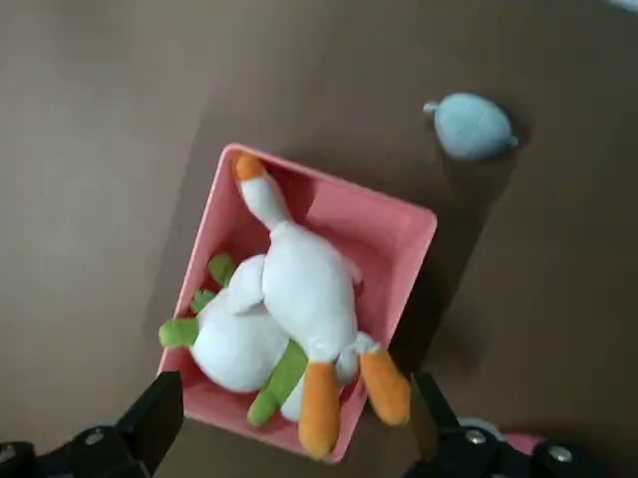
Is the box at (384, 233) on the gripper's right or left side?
Right
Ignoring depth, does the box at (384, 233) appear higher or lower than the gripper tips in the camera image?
Higher
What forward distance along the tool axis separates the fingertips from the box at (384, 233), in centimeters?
36 centimeters
